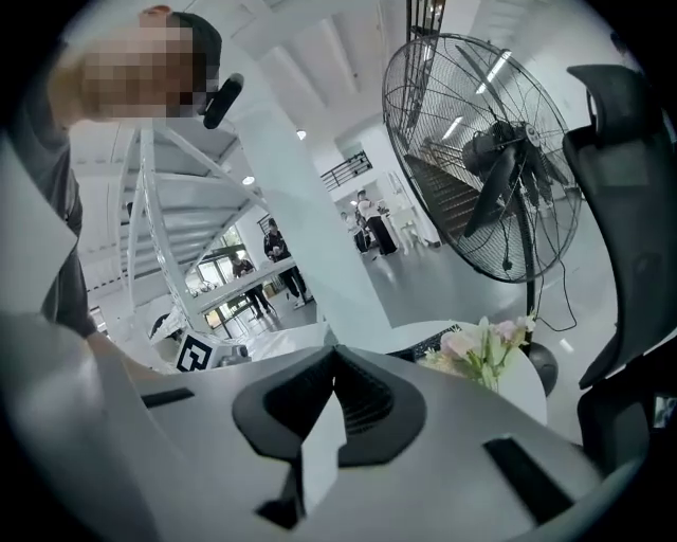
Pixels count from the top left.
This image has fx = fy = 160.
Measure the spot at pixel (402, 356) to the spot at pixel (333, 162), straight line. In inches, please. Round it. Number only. 274
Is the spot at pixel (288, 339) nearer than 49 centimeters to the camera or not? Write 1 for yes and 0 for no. 0
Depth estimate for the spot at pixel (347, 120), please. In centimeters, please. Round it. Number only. 486
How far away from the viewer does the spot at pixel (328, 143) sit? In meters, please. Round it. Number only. 5.39
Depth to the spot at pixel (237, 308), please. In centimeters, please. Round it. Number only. 354
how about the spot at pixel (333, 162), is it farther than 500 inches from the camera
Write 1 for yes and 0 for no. 0
